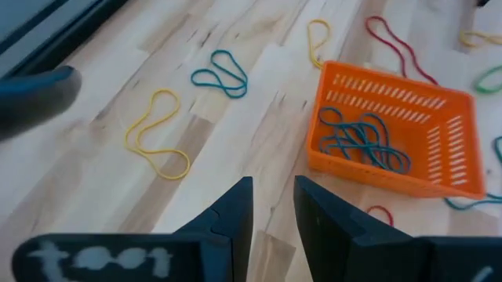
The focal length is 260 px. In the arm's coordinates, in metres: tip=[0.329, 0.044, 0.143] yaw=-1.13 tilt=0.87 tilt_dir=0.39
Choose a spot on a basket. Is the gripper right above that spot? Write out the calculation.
Basket: at (426, 112)
Spot straight below the gripper: (254, 241)
Error right in the picture ≈ 0.191 m
Error up in the picture ≈ 0.132 m
Picture right, in the arm's axes = (cos(yaw), sin(yaw)) = (cos(-1.13), sin(-1.13)) = (0.427, -0.904)
Picture up, in the arm's axes = (-sin(yaw), cos(yaw)) = (0.904, 0.427)
Move = error right · picture right + error up · picture up = 0.191 · (0.427, -0.904) + 0.132 · (0.904, 0.427) = (0.201, -0.116) m
Goal = tip + move = (0.329, 0.044) + (0.201, -0.116) = (0.530, -0.072) m
Length of the move = √(0.201² + (-0.116)²) = 0.232 m
Lined up (within 0.02 m)? 0.232 ≥ 0.02, so no
